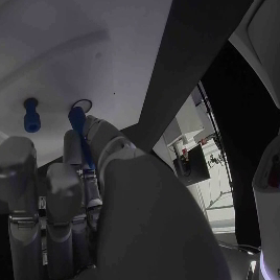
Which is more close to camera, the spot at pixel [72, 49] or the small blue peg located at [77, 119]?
Looking at the spot at pixel [72, 49] and the small blue peg located at [77, 119], the camera sits closer to the spot at pixel [72, 49].
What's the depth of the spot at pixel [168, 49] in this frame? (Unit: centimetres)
The z-distance from the camera to the spot at pixel [168, 49] is 13.8 centimeters.
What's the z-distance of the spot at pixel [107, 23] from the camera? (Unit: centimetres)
In this image, the depth of the spot at pixel [107, 23] is roughly 8.6 centimeters.
